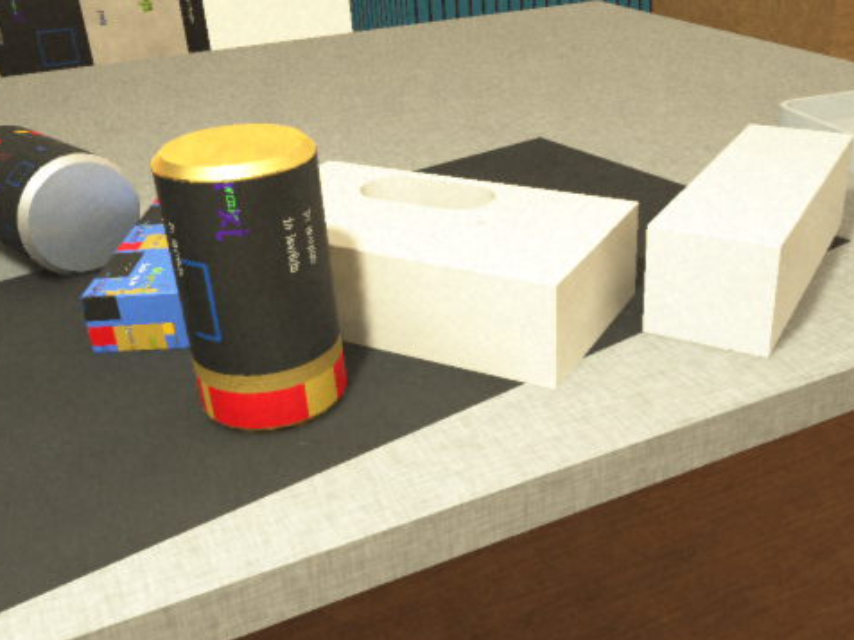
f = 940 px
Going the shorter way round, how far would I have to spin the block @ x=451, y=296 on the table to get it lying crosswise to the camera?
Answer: around 30°
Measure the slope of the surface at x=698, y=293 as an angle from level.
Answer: around 90°
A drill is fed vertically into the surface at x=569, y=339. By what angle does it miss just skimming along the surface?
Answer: around 0°
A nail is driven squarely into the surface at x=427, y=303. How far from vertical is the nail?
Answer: around 90°
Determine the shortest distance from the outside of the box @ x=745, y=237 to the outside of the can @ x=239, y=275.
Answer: around 15.2 cm
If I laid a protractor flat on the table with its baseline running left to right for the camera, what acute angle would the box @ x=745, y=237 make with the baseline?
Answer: around 58°
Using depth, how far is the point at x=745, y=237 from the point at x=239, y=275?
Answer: around 22.7 cm
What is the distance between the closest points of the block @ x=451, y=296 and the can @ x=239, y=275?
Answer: around 2.5 cm
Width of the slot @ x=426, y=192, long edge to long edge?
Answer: around 3.9 cm
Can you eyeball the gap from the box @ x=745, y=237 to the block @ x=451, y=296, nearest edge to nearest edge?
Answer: around 1.9 cm
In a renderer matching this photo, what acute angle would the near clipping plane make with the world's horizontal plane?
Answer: around 63°
